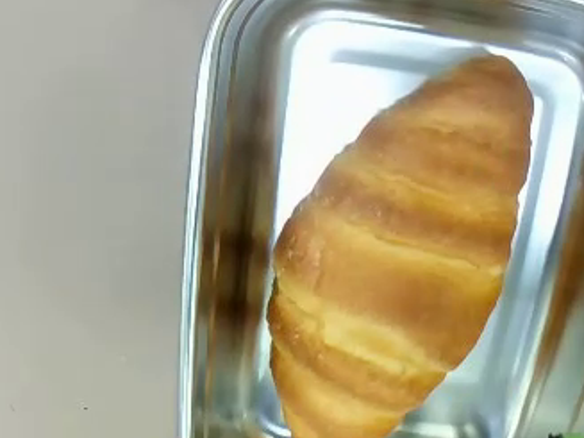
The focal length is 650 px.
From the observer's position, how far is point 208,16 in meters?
0.207

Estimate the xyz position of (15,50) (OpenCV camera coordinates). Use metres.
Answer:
(-0.102, -0.063, 0.217)

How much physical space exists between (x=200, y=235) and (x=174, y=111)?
0.065 meters

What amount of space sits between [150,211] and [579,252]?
0.488ft

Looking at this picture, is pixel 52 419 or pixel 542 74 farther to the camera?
pixel 52 419

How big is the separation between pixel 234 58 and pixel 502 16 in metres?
0.080

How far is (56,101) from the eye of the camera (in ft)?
0.725

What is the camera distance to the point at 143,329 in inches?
9.52

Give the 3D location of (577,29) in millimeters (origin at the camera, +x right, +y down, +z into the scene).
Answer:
(77, -54, 161)

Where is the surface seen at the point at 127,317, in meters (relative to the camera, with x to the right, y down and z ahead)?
(-0.064, 0.037, 0.241)

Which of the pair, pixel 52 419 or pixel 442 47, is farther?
pixel 52 419

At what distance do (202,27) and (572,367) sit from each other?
0.165 meters

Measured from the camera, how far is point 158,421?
25.3cm

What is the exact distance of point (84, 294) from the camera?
9.48 inches

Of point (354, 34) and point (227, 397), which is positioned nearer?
point (354, 34)

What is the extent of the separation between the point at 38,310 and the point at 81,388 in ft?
0.124

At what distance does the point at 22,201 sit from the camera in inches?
9.20

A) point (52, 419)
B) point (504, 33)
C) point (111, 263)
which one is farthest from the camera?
point (52, 419)

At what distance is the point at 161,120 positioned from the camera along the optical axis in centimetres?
21.8

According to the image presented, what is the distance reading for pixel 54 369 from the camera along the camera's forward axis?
252 mm

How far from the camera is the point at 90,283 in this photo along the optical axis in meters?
0.239

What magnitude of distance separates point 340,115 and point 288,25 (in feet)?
0.111

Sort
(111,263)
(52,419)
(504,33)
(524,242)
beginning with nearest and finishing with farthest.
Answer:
1. (504,33)
2. (524,242)
3. (111,263)
4. (52,419)
